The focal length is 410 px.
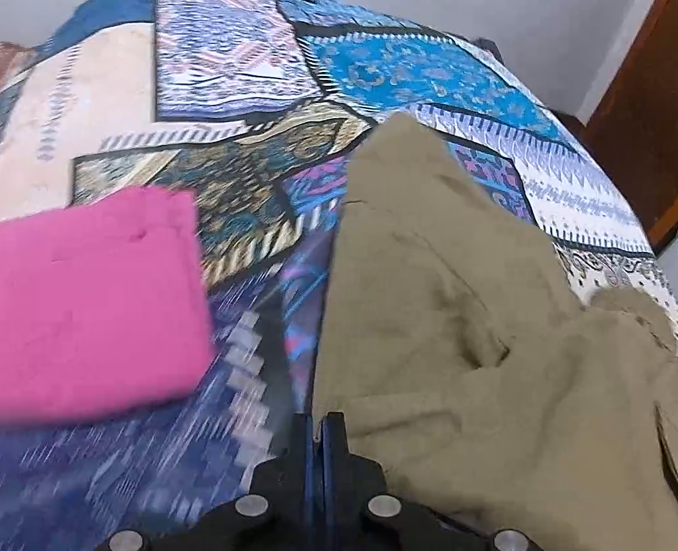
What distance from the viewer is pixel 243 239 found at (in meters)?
0.230

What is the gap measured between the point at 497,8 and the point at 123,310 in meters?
1.829

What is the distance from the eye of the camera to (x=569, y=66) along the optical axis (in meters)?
1.670

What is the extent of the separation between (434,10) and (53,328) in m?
1.674

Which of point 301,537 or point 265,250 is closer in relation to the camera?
point 301,537

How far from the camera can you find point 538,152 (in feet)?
1.086

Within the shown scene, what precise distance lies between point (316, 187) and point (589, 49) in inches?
87.67

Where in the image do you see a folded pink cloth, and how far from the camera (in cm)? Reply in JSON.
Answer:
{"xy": [31, 321], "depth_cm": 16.2}

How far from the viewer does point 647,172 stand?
1.538 meters

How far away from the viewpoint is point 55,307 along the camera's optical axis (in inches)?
6.77

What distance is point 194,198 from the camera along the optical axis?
275 millimetres

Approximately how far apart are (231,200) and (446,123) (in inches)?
6.40

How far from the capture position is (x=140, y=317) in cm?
18.2

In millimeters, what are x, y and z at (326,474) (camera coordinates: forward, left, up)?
(88, 3, -47)

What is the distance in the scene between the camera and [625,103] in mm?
1604

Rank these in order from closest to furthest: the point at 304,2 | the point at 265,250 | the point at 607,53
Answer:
the point at 265,250 < the point at 304,2 < the point at 607,53

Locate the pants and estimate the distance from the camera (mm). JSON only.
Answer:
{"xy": [481, 348], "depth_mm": 161}

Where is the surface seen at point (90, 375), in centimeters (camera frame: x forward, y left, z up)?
(15.6, 11.4, -4.3)

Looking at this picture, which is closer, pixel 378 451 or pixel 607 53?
pixel 378 451
